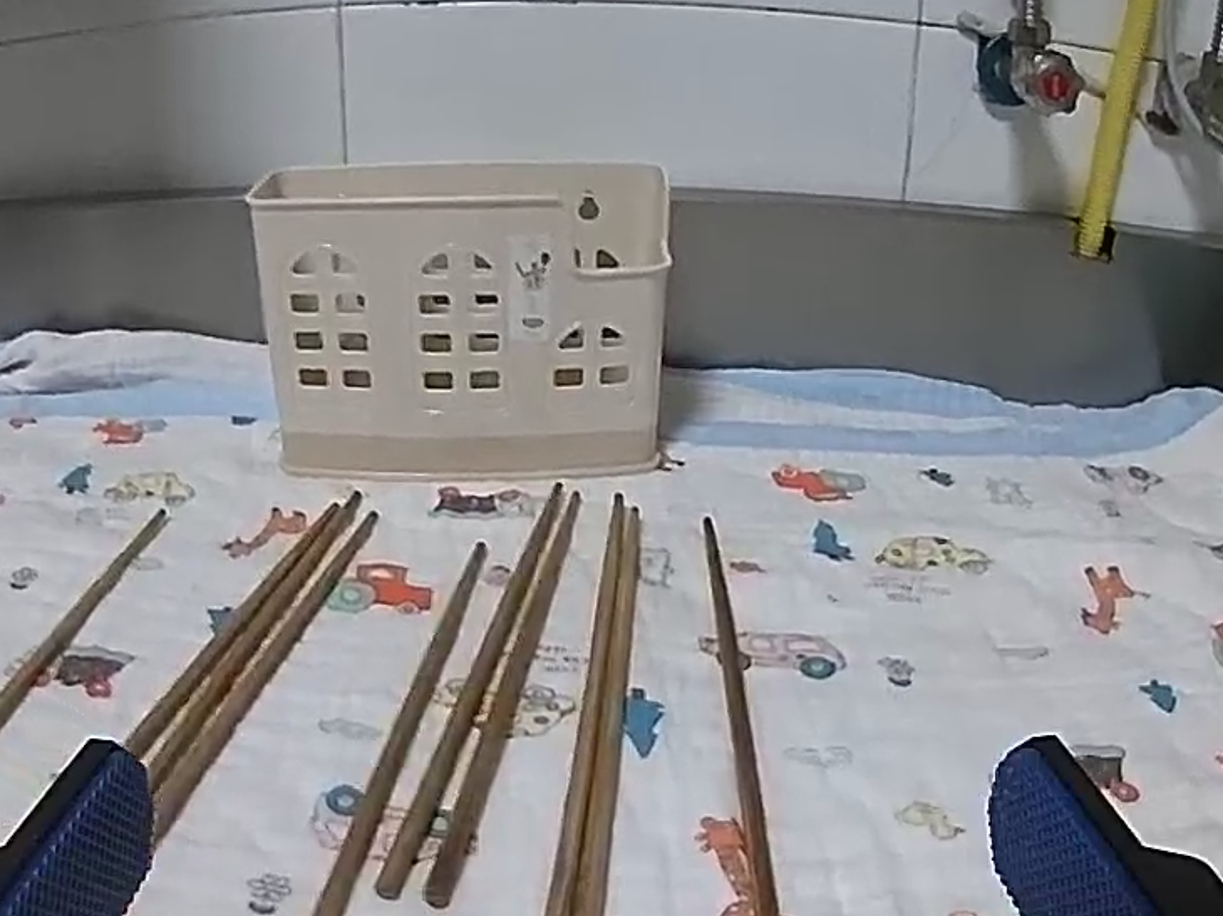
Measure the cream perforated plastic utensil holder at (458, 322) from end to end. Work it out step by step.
Real size ≈ 18.8 cm
Edges: (265, 320), (662, 320)
Size in the image = 662 − 265 = 397 px
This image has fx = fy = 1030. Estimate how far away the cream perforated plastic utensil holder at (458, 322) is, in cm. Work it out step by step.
Depth = focal length × real size ÷ size in the image = 1030 × 18.8 ÷ 397 = 48.8 cm
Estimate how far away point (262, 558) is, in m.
0.44
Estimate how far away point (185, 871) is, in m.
0.29
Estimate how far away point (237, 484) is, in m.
0.50
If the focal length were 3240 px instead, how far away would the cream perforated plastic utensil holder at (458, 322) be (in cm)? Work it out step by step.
Depth = focal length × real size ÷ size in the image = 3240 × 18.8 ÷ 397 = 153.4 cm
